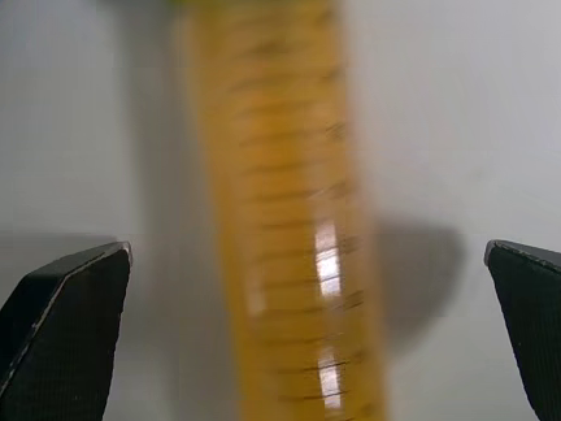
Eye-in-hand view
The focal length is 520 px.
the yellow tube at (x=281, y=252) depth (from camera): 9.5 cm
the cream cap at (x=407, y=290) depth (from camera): No cream cap visible
